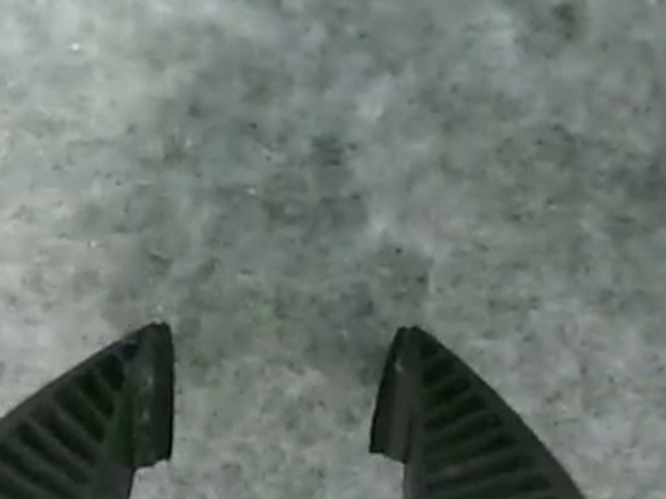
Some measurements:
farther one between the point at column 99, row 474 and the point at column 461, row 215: the point at column 461, row 215
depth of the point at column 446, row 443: 10.4 centimeters
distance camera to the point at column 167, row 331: 12.2 centimeters
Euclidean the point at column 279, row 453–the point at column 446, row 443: 3.8 centimeters
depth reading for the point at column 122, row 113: 11.5 centimeters
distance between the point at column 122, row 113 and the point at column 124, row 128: 0.2 centimeters
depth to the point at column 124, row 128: 11.6 centimeters
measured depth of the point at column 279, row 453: 13.4 centimeters
